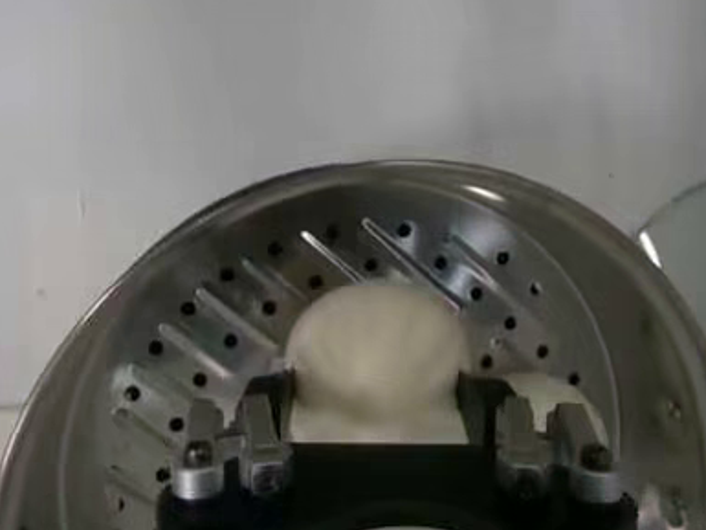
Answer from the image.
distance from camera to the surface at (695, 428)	10.6 inches
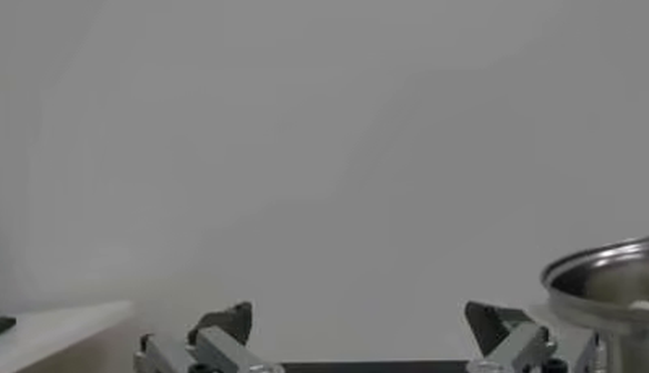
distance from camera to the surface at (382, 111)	26.7 inches
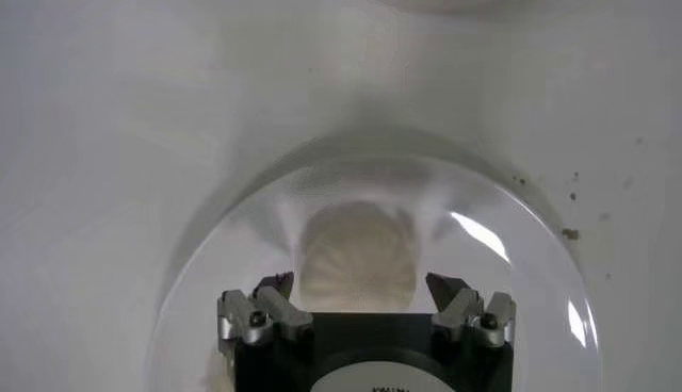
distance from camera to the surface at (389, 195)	9.7 inches
